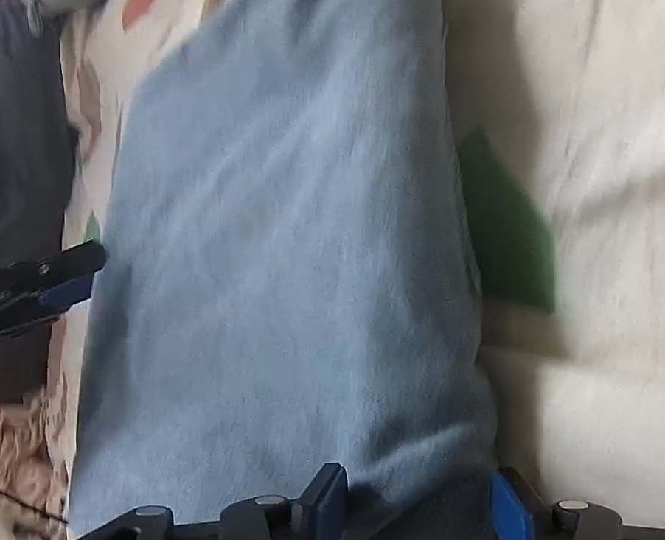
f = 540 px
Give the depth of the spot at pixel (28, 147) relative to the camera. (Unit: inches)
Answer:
29.0 in
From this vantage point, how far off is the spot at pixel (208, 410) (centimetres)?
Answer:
22.9 cm
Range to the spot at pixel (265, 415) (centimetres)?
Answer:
19.7 cm
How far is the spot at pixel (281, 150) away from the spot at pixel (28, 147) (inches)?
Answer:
26.8 in
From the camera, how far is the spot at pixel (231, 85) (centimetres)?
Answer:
28.2 cm
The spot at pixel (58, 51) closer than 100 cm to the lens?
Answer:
yes
